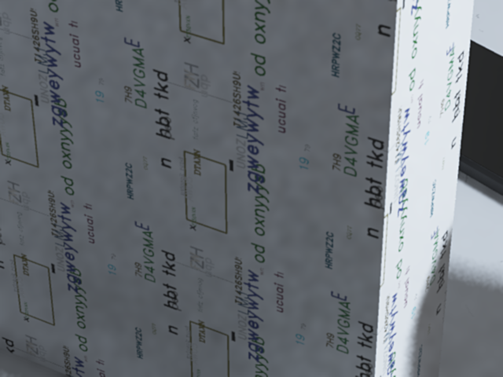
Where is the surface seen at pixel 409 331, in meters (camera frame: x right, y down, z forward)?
(0.050, 0.045, 0.533)

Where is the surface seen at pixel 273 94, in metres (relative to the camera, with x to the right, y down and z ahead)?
(0.006, -0.026, 0.469)

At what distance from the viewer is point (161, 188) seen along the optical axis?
513 millimetres

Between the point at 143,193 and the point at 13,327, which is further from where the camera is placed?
the point at 13,327

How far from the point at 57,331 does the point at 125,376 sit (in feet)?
0.092

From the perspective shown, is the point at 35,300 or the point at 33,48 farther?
the point at 35,300

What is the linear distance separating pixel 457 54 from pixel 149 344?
0.147 m

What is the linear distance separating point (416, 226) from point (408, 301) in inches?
1.12

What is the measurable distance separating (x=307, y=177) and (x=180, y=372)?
10.9 cm

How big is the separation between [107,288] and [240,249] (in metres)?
0.062

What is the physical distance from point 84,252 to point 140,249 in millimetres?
24

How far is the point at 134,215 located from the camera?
1.726 feet

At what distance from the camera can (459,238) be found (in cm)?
65.0

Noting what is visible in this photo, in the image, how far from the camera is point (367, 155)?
0.465 meters

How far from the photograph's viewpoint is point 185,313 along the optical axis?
541 mm

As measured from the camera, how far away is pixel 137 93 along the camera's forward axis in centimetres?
49.5

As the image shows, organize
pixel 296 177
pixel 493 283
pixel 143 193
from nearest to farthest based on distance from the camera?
pixel 296 177 → pixel 143 193 → pixel 493 283

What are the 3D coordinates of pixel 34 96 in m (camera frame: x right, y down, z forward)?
(-0.066, -0.028, 0.518)

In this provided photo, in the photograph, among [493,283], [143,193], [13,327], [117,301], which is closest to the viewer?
[143,193]

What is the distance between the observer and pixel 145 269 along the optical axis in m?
0.538

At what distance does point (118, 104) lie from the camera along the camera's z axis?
0.502 metres

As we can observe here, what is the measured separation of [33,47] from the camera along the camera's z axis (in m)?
0.506
